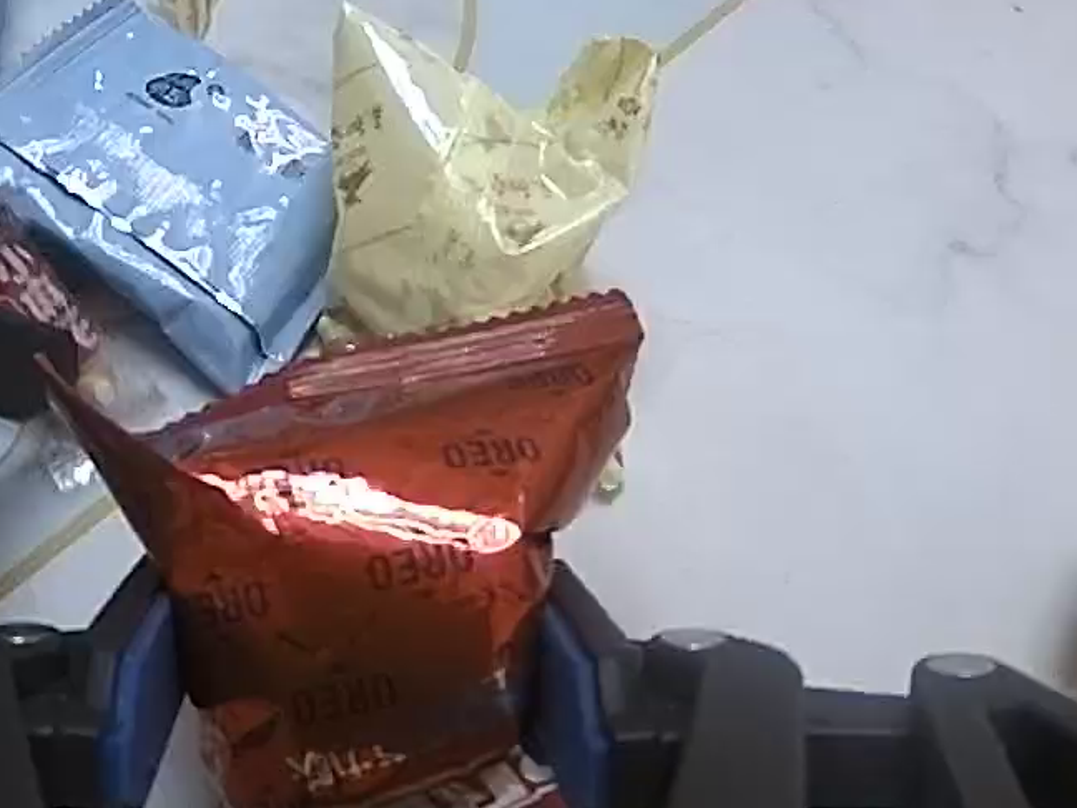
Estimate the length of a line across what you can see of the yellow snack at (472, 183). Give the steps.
True size ≈ 5.0 cm
Edges: (334, 168), (620, 201)
Size in the image = √((620 − 334)² + (201 − 168)²) = 288 px
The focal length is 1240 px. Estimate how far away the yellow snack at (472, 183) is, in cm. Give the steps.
Distance from the camera = focal length × true size ÷ size in the image = 1240 × 5.0 ÷ 288 = 21.5 cm
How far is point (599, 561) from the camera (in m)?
0.21
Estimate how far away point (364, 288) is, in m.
0.21
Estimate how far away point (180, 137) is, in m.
0.24
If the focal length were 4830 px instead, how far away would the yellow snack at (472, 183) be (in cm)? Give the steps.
Distance from the camera = focal length × true size ÷ size in the image = 4830 × 5.0 ÷ 288 = 83.9 cm
